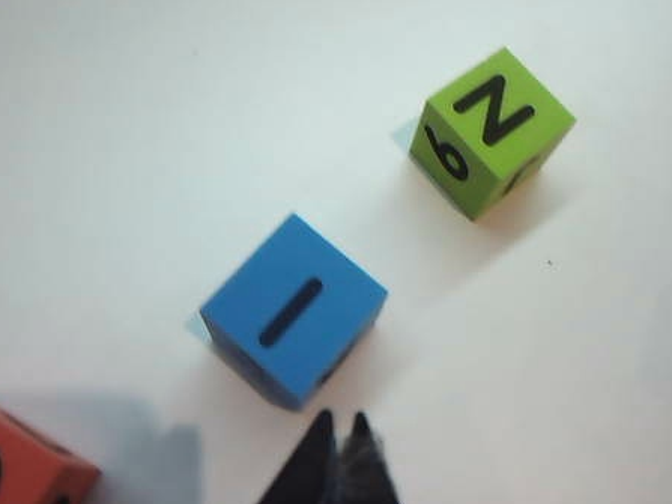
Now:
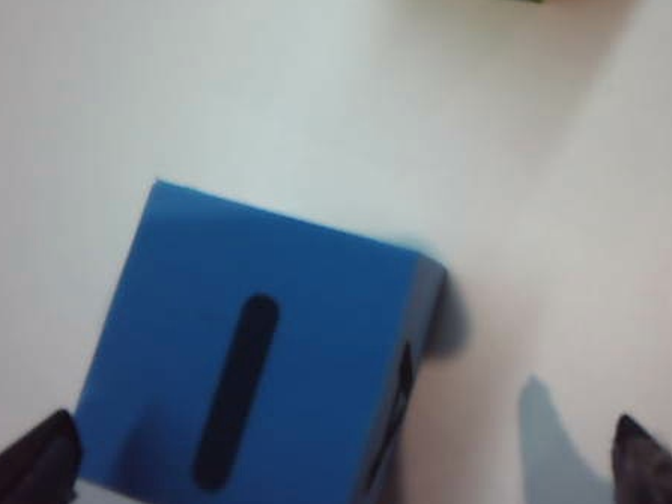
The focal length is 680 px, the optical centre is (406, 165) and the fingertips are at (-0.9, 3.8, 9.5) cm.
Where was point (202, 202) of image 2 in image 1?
[309, 232]
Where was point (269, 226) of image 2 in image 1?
[334, 255]
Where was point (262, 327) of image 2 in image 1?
[312, 292]
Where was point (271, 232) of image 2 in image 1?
[333, 257]
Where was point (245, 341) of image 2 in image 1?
[302, 294]
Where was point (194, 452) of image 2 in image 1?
[263, 329]
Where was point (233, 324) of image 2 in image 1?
[300, 285]
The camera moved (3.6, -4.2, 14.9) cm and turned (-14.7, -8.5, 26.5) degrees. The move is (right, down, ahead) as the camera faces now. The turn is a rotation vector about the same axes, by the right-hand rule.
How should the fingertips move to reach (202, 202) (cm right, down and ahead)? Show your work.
Match in image 1: (309, 232)
Lens distortion: small
Corrected for the turn = (309, 232) rotated by (14.7, 8.5, -26.5) degrees = (407, 76)
Shift in x = 407 - 202 = 205 px
Pixels from centre = 407 - 406 = 1 px
Depth = (focal length × move right - pixels from centre × move ahead) / shift = (680 × 3.6 - 1 × 14.9) / 205 = (2448 - 14.9) / 205 = 2433.1 / 205 = 11.9 cm
Right of the camera = (x - centre x) × depth / focal length = (202 - 406) × 11.9 / 680 = -3.6 cm
Down from the camera = (y - centre y) × depth / focal length = (202 - 165) × 11.9 / 680 = 0.6 cm
From the fingertips = (right, down, depth) - fingertips = (-3.6, 0.6, 11.9) - (-0.9, 3.8, 9.5) = (-2.7, -3.2, 2.4) cm
Between the fingers? no
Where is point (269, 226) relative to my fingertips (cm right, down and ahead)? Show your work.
Match in image 1: (334, 255)
Lens distortion: small
Corrected for the turn = (334, 255) rotated by (14.7, 8.5, -26.5) degrees = (440, 85)
Shift in x = 440 - 269 = 171 px
Pixels from centre = 440 - 406 = 34 px
Depth = (focal length × move right - pixels from centre × move ahead) / shift = (680 × 3.6 - 34 × 14.9) / 171 = (2448 - 506.6) / 171 = 1941.4 / 171 = 11.4 cm
Right of the camera = (x - centre x) × depth / focal length = (269 - 406) × 11.4 / 680 = -2.3 cm
Down from the camera = (y - centre y) × depth / focal length = (226 - 165) × 11.4 / 680 = 1.0 cm
From the fingertips = (right, down, depth) - fingertips = (-2.3, 1.0, 11.4) - (-0.9, 3.8, 9.5) = (-1.4, -2.8, 1.9) cm
Between the fingers? no
